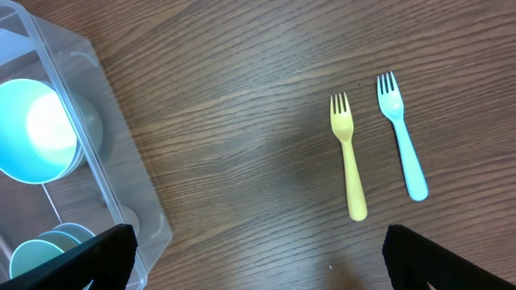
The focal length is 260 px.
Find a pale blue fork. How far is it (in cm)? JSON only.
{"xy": [389, 95], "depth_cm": 29.8}
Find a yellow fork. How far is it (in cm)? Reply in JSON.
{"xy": [341, 118], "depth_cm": 30.9}
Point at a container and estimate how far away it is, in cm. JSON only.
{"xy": [47, 55], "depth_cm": 24.4}
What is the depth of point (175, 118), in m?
0.342
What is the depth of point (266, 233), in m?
0.351
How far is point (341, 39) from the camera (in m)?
0.303
